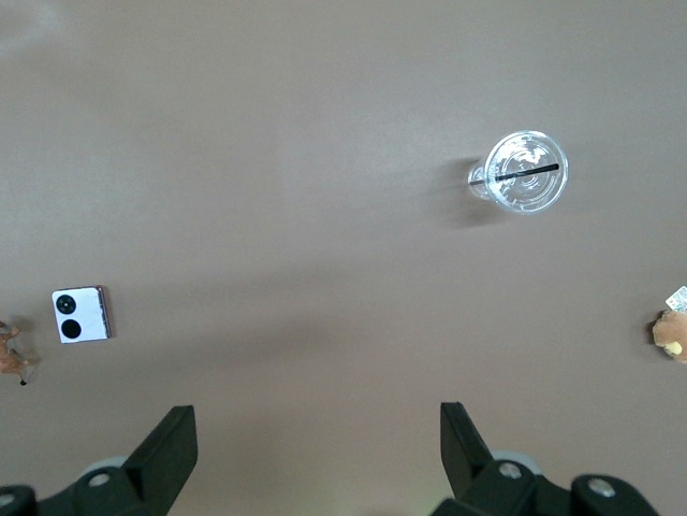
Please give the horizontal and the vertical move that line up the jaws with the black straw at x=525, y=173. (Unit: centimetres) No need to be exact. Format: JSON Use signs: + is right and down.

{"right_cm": 22, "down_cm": -12}

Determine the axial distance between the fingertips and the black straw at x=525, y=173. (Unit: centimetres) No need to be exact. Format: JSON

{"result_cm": 33}

